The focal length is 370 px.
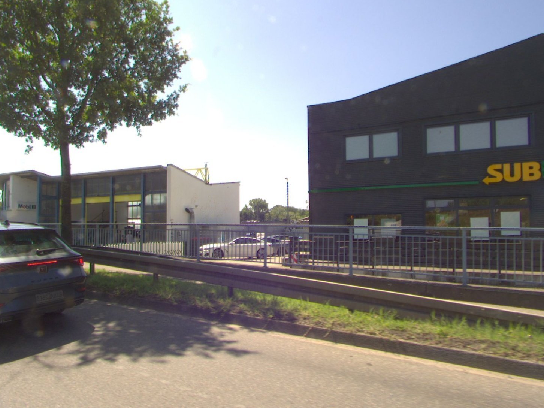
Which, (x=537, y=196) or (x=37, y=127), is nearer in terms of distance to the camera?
(x=37, y=127)

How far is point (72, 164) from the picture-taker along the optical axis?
9.03 m

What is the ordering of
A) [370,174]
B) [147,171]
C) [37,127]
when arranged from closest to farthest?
[37,127], [370,174], [147,171]

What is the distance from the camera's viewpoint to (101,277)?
7.29m

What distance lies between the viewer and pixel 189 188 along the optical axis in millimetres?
27977

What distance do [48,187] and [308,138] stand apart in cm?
2575

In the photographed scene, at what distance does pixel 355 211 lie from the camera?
16486mm

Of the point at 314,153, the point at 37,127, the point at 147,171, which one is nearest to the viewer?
the point at 37,127

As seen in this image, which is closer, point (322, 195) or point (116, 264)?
point (116, 264)

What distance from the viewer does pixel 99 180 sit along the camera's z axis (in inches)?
1132

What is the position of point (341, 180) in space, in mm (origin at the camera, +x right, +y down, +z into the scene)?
(3073, -989, 16789)

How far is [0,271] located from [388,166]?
14663mm

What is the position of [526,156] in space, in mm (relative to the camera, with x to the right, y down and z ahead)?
(9319, -1650, 14179)

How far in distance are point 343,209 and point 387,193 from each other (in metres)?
2.01

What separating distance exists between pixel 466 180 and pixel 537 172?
220 centimetres

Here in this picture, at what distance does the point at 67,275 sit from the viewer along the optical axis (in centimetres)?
469

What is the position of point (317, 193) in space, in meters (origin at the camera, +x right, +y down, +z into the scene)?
(2.09, -0.46, 17.26)

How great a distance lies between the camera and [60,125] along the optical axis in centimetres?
853

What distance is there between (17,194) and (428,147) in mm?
30717

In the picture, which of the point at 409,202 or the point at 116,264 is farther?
the point at 409,202

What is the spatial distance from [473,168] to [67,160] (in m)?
14.2

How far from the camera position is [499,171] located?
14505 mm

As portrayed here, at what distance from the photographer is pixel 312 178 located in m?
17.4
